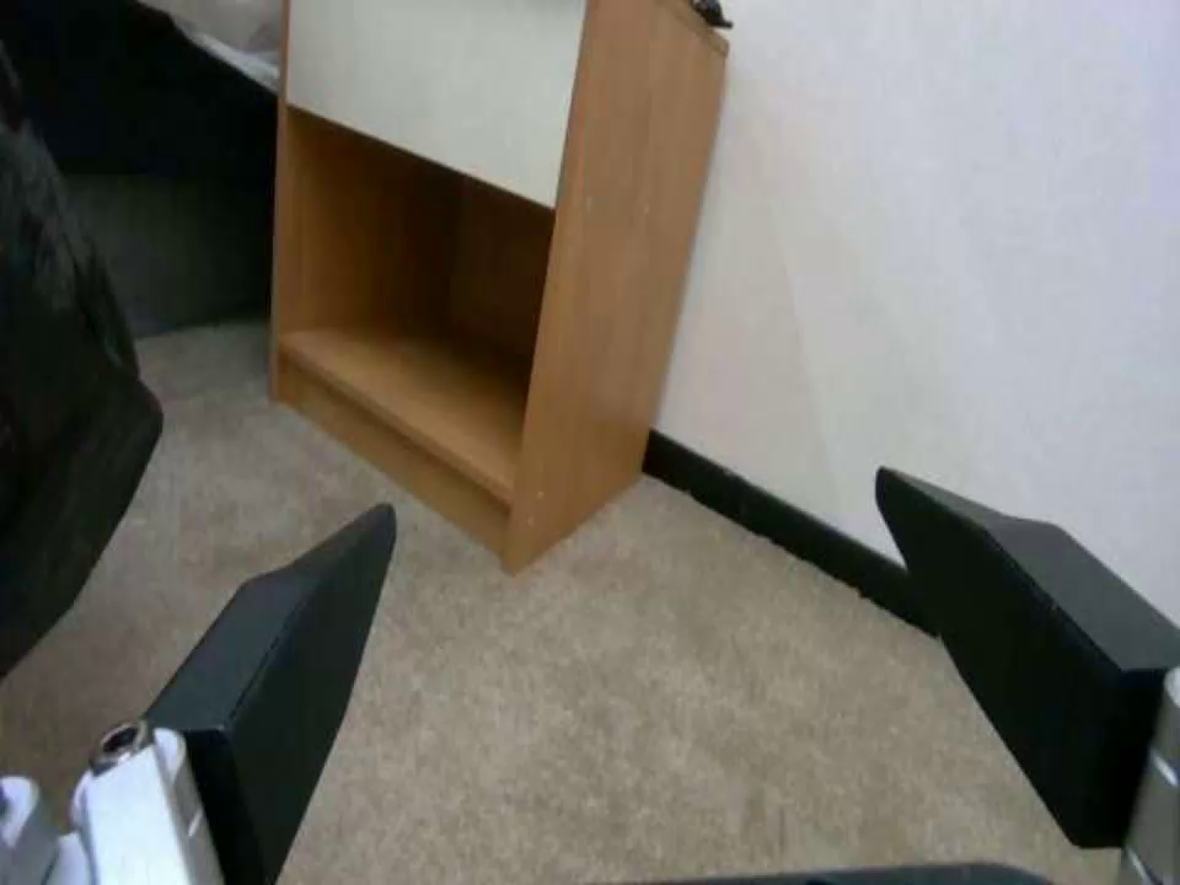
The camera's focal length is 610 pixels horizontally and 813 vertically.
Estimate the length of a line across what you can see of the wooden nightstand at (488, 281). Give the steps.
True size ≈ 49.6 cm
Opposite edges: (275, 274), (681, 288)
Apparent size = sqrt((681 - 275)^2 + (288 - 274)^2) = 406 px
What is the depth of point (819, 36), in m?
0.695
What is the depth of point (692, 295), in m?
0.814
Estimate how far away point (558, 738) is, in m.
0.472
